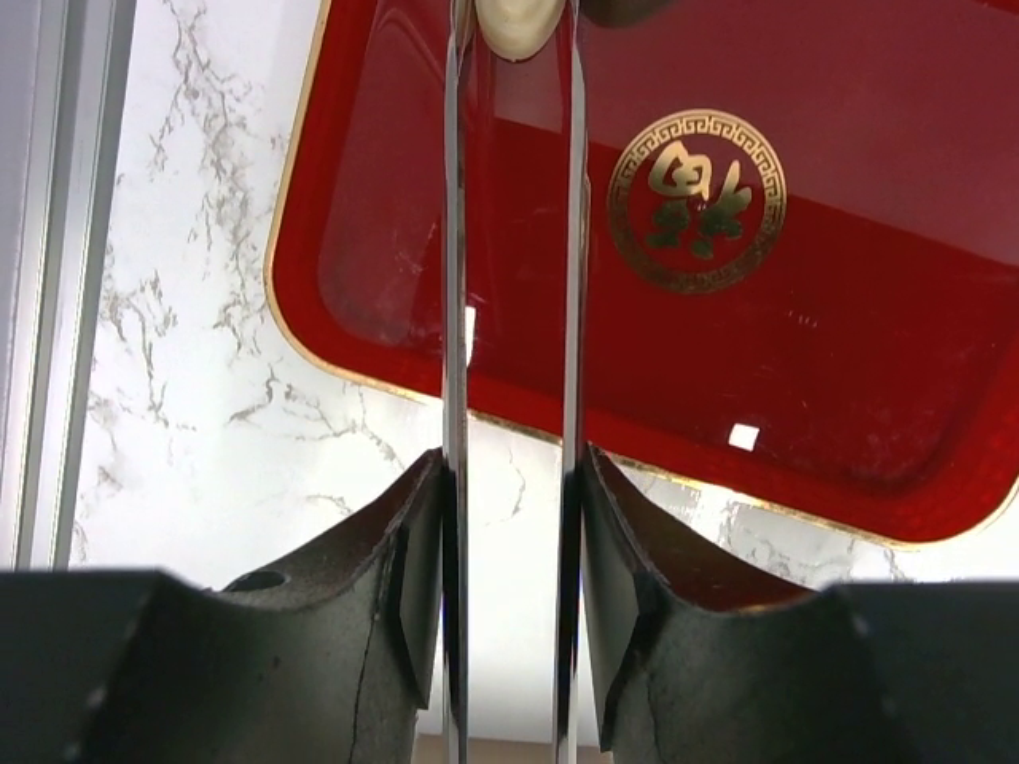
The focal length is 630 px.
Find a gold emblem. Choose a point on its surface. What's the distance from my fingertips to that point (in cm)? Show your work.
Where the fingertips would meet: pixel (511, 462), depth ≈ 14.9 cm
Gold emblem: pixel (698, 182), depth ≈ 19.2 cm
Forward = object depth − fingertip depth = 19.2 − 14.9 = 4.3 cm
Right of the fingertips ≈ 5.7 cm
Down from the fingertips ≈ -8.1 cm
Straight-line distance = √(forward² + right² + down²) = √(4.3² + 5.7² + (-8.1)²) = 10.8 cm
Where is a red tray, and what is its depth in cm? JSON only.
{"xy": [812, 295], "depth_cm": 19.7}
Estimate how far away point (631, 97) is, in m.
0.188
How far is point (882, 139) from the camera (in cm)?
18.6
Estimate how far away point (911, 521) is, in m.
0.201
